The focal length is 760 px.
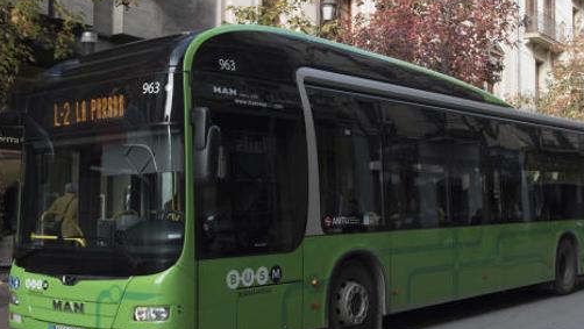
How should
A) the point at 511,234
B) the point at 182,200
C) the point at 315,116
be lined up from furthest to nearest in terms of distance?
the point at 511,234
the point at 315,116
the point at 182,200

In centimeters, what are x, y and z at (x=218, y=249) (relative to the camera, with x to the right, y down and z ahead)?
(-64, 74, 656)

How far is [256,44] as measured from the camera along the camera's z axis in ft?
24.0

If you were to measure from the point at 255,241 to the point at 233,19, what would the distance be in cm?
1186

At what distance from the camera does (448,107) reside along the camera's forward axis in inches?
388

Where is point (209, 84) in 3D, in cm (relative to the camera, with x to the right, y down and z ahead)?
(-72, -71, 666)

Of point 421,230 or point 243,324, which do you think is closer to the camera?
point 243,324

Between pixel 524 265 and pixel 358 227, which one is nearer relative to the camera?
pixel 358 227

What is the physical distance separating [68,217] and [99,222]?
46 centimetres

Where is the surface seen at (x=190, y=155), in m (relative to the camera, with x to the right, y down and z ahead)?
(-0.86, -0.08, 6.36)

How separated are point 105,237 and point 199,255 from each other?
91 centimetres

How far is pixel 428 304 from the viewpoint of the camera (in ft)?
30.3

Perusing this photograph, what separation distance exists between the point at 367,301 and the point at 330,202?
4.36 feet

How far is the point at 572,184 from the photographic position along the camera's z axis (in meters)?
12.8

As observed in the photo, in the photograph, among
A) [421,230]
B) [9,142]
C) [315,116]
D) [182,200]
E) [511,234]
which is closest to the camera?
[182,200]

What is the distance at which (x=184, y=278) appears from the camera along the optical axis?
6.27m

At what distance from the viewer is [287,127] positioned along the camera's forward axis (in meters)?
7.38

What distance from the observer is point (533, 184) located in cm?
1158

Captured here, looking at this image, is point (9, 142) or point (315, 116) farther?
point (9, 142)

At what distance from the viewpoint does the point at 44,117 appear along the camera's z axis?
7360 millimetres

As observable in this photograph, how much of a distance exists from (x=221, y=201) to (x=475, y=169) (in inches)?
187

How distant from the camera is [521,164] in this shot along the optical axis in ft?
37.2

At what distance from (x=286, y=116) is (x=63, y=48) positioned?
4.40 m
